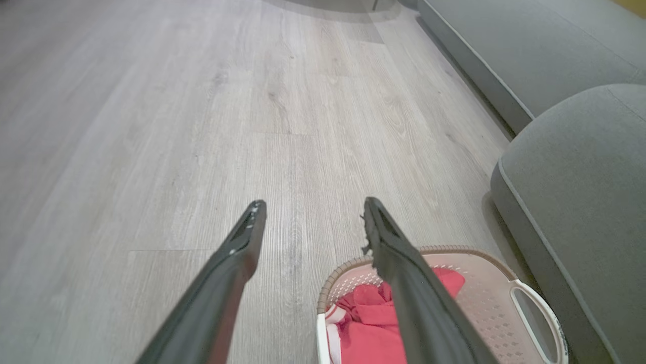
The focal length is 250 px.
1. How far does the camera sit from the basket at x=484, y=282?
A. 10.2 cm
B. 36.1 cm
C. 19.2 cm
B
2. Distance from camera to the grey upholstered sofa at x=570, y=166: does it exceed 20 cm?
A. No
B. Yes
B
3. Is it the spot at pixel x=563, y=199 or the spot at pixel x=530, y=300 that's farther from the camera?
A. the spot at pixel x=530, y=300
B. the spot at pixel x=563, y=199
B
